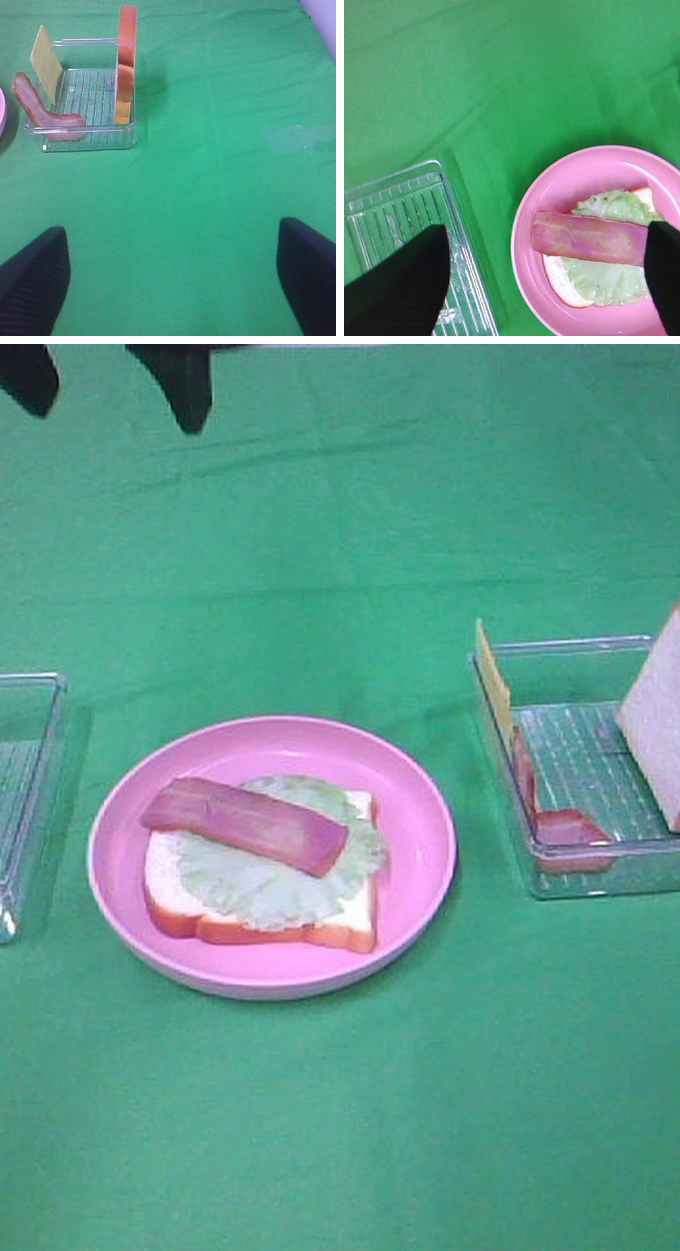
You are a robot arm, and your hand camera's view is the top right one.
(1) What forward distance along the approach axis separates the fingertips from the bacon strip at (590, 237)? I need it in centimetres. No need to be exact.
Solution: 21 centimetres
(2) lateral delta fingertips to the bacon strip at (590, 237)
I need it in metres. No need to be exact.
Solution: right by 0.05 metres
